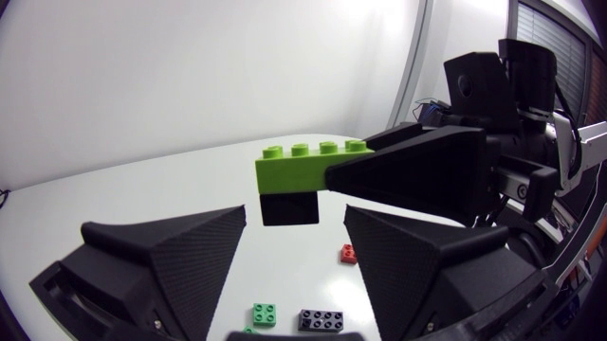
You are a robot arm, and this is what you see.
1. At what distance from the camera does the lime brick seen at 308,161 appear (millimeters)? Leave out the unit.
109
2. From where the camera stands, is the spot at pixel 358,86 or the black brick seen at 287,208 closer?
black brick seen at 287,208
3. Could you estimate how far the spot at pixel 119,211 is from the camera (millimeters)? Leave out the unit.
338
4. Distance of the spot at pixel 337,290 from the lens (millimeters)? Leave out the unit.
305
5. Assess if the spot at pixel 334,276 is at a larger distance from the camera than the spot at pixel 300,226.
Nope.
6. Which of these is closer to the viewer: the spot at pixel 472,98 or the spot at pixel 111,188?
spot at pixel 472,98
